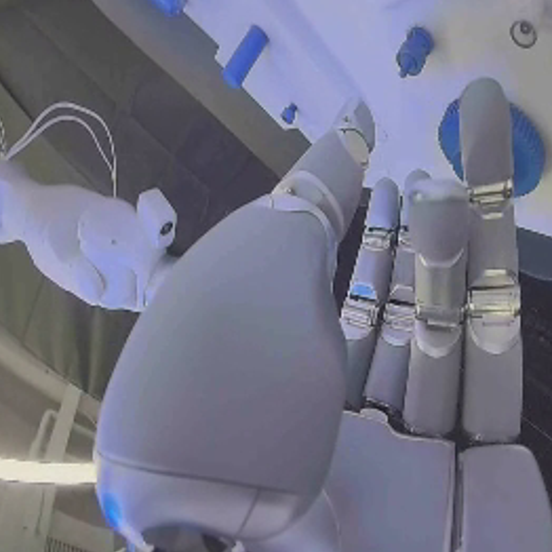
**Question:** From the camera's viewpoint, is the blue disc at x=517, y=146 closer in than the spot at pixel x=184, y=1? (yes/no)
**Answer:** Yes.

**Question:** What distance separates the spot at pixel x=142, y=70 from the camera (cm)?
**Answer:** 104.5 centimetres.

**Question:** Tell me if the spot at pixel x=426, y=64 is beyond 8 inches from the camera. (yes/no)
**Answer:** No.

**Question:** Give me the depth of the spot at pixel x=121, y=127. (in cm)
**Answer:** 108.0 centimetres.

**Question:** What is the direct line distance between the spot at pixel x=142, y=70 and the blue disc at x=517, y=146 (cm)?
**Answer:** 135.0 centimetres.

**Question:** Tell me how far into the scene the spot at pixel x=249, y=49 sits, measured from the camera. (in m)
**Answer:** 0.183 metres.

